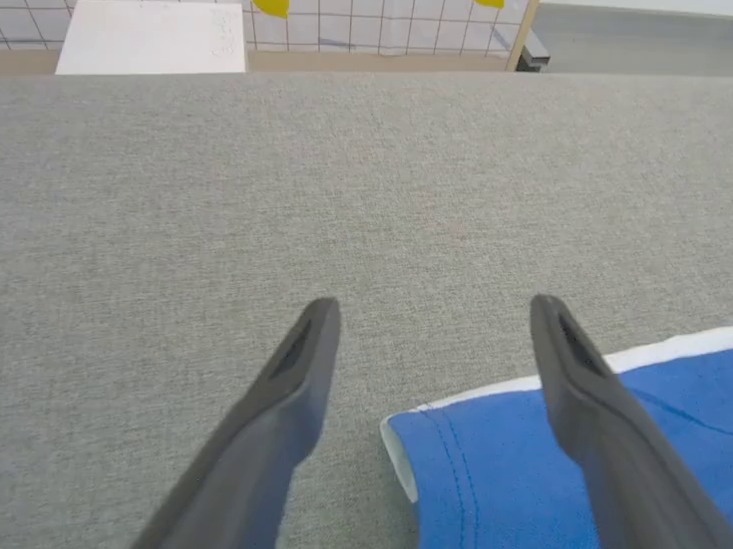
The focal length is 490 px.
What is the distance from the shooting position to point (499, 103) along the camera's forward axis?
0.316 meters

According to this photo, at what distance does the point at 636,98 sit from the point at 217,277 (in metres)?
0.317

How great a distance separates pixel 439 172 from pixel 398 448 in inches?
5.91

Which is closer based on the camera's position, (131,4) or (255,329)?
(255,329)

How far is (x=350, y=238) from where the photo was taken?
0.770 ft

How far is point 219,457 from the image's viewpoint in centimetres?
7.5

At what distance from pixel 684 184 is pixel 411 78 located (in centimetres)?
18.7

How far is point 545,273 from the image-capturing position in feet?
0.756

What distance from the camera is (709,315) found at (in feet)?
0.737

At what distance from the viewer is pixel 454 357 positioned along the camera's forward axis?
0.202 m

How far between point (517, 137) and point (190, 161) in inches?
7.29

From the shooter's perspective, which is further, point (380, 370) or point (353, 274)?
point (353, 274)

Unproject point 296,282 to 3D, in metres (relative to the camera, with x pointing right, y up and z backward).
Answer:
(-0.030, -0.003, -0.218)

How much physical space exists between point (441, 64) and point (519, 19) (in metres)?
0.148

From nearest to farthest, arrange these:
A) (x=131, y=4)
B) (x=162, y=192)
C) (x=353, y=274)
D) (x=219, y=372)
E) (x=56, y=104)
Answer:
(x=219, y=372)
(x=353, y=274)
(x=162, y=192)
(x=56, y=104)
(x=131, y=4)

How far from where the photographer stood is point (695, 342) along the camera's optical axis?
212 mm

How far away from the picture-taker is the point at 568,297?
22.4 cm

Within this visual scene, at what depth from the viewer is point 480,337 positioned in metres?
0.208

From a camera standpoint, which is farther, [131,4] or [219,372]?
[131,4]

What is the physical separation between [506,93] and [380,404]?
0.239m

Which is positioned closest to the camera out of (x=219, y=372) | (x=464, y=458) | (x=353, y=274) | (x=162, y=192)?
(x=464, y=458)

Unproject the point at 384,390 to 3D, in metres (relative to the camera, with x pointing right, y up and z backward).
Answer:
(0.007, -0.045, -0.193)

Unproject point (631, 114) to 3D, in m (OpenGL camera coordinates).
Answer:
(0.184, 0.113, -0.324)
